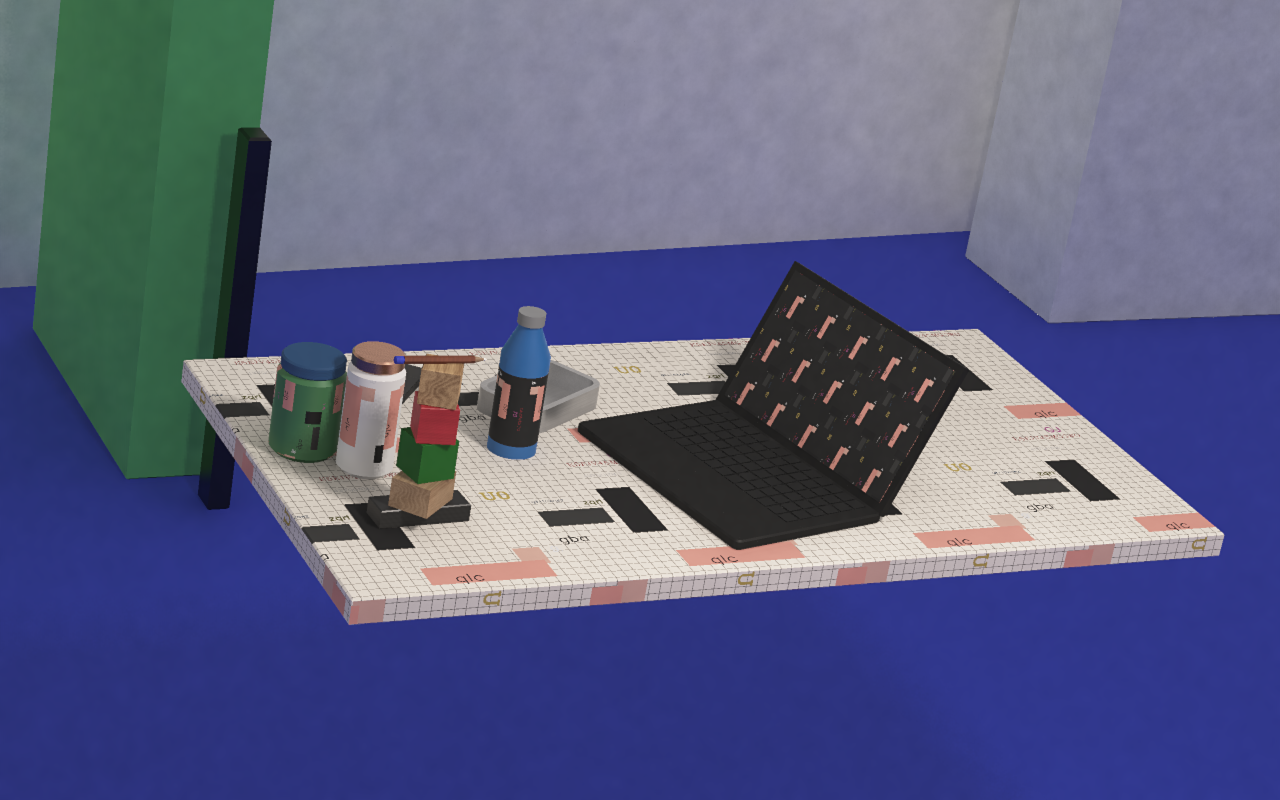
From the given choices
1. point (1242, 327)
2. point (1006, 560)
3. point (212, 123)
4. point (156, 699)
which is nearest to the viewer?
point (1006, 560)

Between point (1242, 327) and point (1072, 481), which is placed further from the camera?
point (1242, 327)

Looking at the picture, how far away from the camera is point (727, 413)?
358.8 centimetres

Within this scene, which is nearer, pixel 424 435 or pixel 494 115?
pixel 424 435

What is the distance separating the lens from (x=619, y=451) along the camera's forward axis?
3453 mm

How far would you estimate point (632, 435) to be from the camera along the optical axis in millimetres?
3496

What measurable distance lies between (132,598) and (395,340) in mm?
1160

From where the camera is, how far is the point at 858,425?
11.379 feet

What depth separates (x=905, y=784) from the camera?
182.70 inches

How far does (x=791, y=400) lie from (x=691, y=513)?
25.3 cm

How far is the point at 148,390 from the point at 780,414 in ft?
5.914

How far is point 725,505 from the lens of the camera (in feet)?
11.060

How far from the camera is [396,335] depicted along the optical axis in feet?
19.159

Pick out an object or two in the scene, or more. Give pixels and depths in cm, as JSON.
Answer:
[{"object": "pencil", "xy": [438, 359], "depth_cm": 317.8}]

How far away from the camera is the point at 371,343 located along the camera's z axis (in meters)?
3.302

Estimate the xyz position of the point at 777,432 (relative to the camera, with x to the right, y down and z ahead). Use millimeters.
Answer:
(155, 37, 3545)

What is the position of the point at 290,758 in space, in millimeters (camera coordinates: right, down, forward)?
(-494, 507, 4438)

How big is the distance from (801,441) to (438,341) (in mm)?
2399
